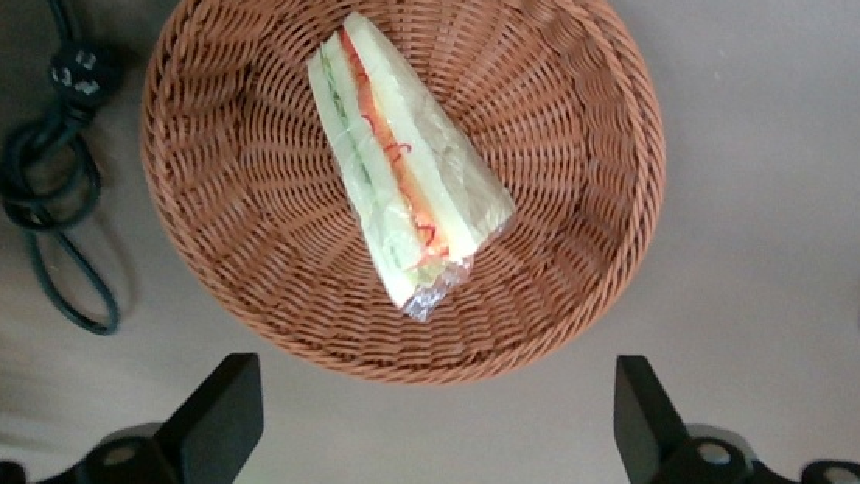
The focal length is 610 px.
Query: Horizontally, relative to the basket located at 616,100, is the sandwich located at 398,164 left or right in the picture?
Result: left
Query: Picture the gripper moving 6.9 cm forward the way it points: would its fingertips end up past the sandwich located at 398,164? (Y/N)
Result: N
